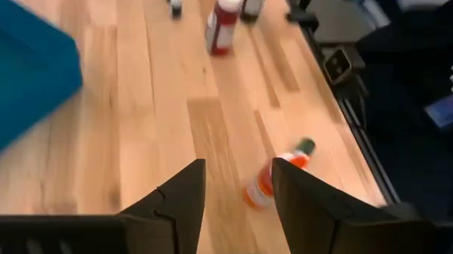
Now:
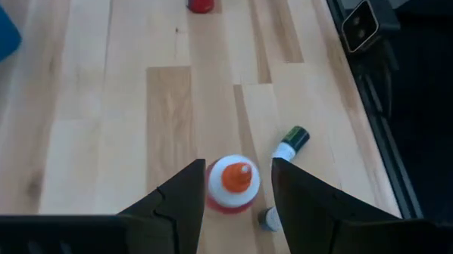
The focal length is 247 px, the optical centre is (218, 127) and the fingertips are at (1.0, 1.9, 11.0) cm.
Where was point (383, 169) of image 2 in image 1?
[368, 169]
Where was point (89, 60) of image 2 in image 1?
[140, 96]
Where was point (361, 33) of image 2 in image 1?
[339, 70]
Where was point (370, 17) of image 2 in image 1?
[345, 59]
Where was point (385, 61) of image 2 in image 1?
[359, 90]
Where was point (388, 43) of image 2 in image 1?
[358, 77]
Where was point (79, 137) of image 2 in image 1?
[143, 157]
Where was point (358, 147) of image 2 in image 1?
[348, 151]
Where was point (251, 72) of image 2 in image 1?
[264, 100]
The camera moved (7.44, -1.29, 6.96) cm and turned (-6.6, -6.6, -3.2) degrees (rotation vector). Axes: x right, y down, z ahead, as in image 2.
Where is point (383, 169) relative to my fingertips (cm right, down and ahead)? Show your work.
In image 1: (368, 169)
Lens distortion: small
With the camera's turn undone = (368, 169) rotated by (6.6, 6.6, 3.2) degrees = (405, 152)
Shift in x = 405 − 383 = 22 px
Pixels from centre = 405 − 218 = 187 px
Depth = (focal length × move right − pixels from centre × move ahead) ÷ shift = (247 × 7.44 − 187 × 6.96) ÷ 22 = (1837.68 − 1301.52) ÷ 22 = 536.16 ÷ 22 = 24.4 cm
Right of the camera ≈ 16.6 cm
Down from the camera ≈ 4.2 cm
Offset = (right, down, depth) − fingertips = (16.6, 4.2, 24.4) − (1.0, 1.9, 11.0) = (15.6, 2.3, 13.4) cm
Would closing now pinch that exact spot? no
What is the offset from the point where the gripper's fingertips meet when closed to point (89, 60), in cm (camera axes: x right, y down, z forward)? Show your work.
In image 1: (140, 96)
Lens distortion: small
With the camera's turn undone = (140, 96) rotated by (6.6, 6.6, 3.2) degrees = (172, 64)
Shift in x = 172 − 89 = 83 px
Pixels from centre = 172 − 218 = -46 px
Depth = (focal length × move right − pixels from centre × move ahead) ÷ shift = (247 × 7.44 − (-46) × 6.96) ÷ 83 = (1837.68 − (-320.16)) ÷ 83 = 2157.84 ÷ 83 = 26.0 cm
Right of the camera ≈ -13.8 cm
Down from the camera ≈ -7.1 cm
Offset = (right, down, depth) − fingertips = (-13.8, -7.1, 26.0) − (1.0, 1.9, 11.0) = (-14.8, -9.0, 15.0) cm
Would closing now pinch that exact spot? no
